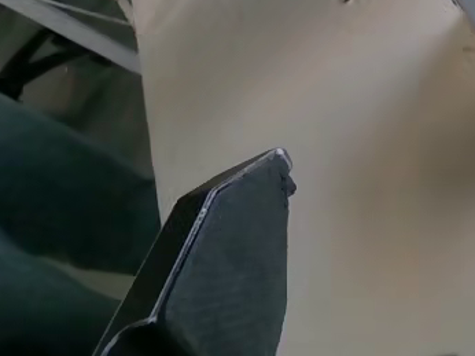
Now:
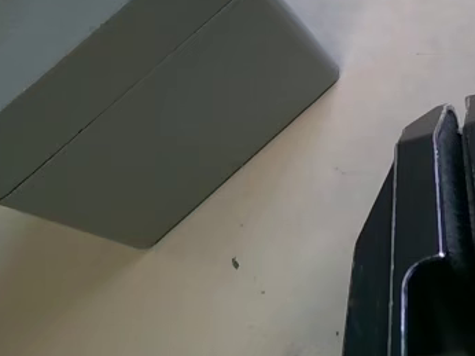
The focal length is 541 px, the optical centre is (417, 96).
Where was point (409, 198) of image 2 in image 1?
on the gripper
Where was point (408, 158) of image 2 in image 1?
on the gripper
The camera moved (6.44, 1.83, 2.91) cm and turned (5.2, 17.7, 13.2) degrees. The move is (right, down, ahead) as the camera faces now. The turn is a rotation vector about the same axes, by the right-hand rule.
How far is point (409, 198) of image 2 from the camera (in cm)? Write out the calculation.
Match in image 1: it moves with the camera, so can't triangulate
Depth by eye ≈ 7.1 cm
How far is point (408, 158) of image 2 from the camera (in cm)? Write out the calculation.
Match in image 1: it moves with the camera, so can't triangulate
Depth by eye ≈ 8.0 cm
